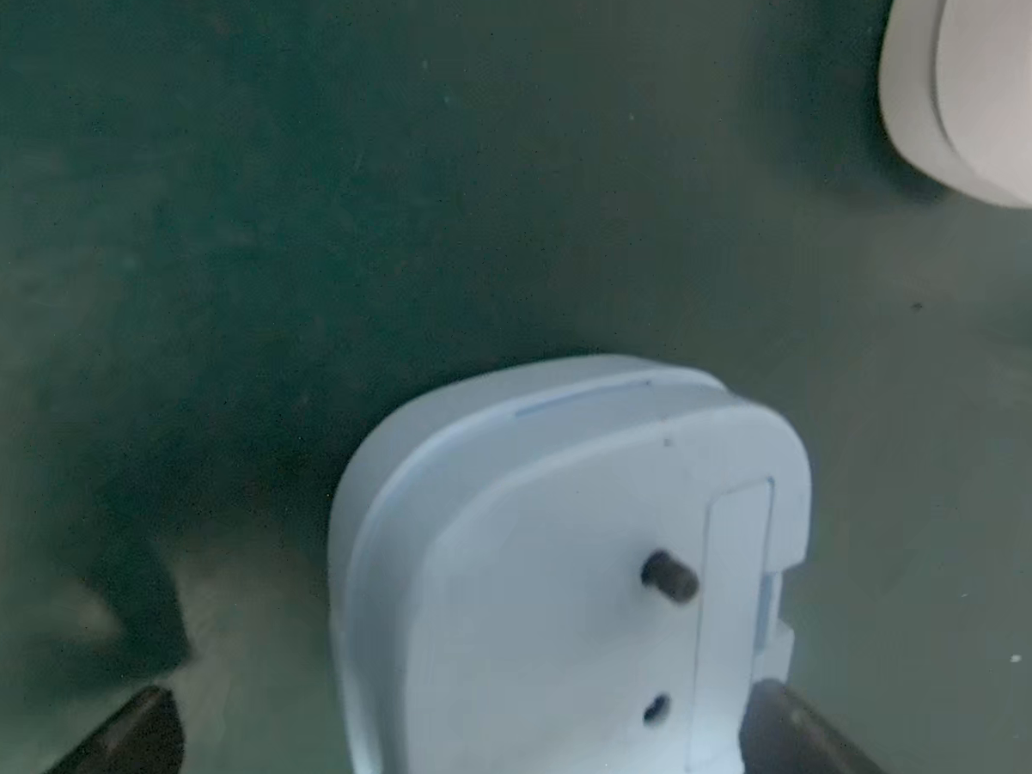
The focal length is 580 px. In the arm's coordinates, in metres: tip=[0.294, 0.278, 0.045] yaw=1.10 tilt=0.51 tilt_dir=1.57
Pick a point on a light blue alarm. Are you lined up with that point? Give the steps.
Light blue alarm: pixel (547, 605)
Going straight down, the gripper lands at: (451, 724)
Offset right in the image ≈ 0.013 m
Offset up in the image ≈ 0.020 m
Image right, in the arm's axes = (cos(yaw), sin(yaw)) = (cos(1.10), sin(1.10)) = (0.454, 0.891)
Image up, in the arm's axes = (-sin(yaw), cos(yaw)) = (-0.891, 0.454)
Move = offset right * image right + offset up * image up = 0.013 * (0.454, 0.891) + 0.020 * (-0.891, 0.454) = (-0.012, 0.021) m
Goal = tip + move = (0.294, 0.278) + (-0.012, 0.021) = (0.282, 0.299) m
Distance to move = sqrt((-0.012)^2 + 0.021^2) = 0.024 m
Lined up (within 0.02 m)? 0.024 >= 0.02, so no
